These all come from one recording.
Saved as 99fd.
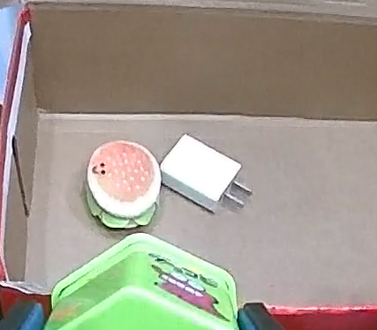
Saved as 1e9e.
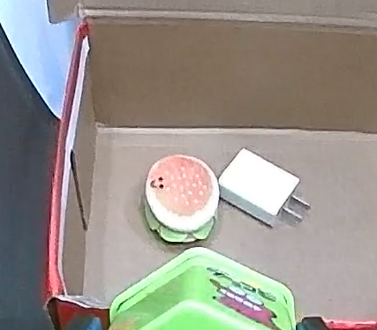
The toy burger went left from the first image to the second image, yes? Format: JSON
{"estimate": "no"}

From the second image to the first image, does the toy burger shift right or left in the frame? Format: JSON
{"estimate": "left"}

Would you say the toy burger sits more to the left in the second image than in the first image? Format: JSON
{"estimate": "no"}

